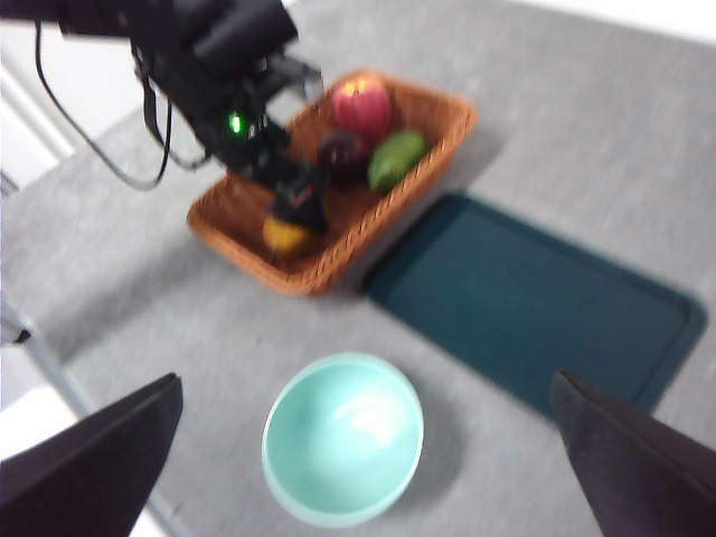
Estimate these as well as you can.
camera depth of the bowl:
17 inches
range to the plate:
18 inches
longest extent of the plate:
11 inches
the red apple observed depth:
22 inches
